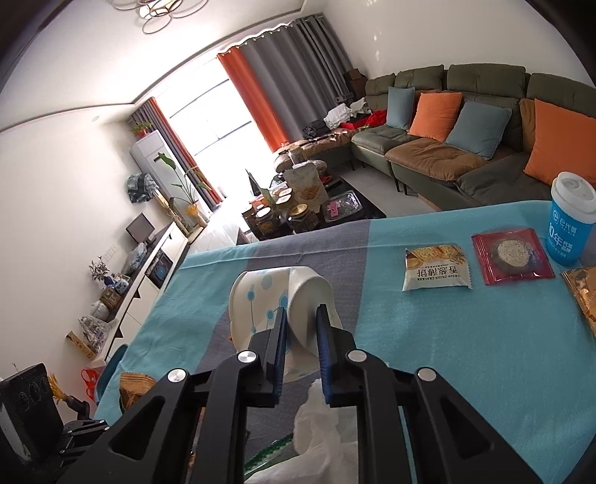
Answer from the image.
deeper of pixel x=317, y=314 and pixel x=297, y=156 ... Pixel x=297, y=156
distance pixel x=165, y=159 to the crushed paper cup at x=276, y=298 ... 349cm
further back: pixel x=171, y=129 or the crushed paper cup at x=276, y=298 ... Pixel x=171, y=129
